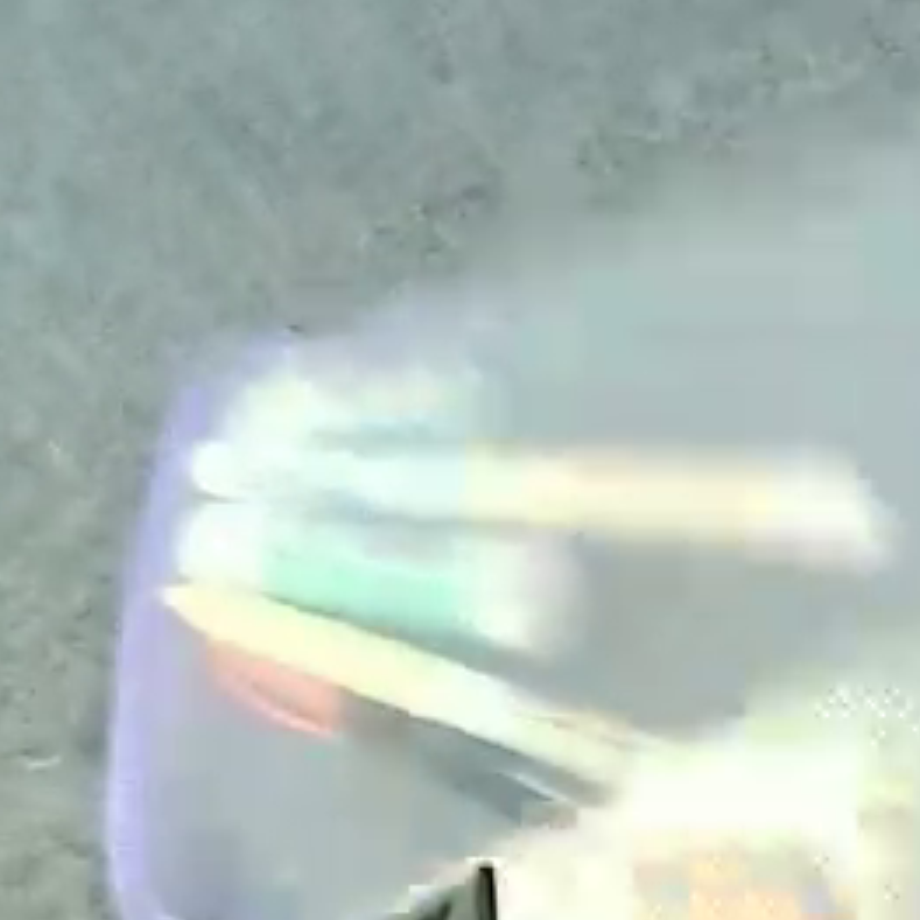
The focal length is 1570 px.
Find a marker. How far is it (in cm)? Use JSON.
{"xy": [505, 592], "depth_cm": 31.6}
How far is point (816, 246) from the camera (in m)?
0.332
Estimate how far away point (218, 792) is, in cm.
31.0
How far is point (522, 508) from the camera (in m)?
0.322
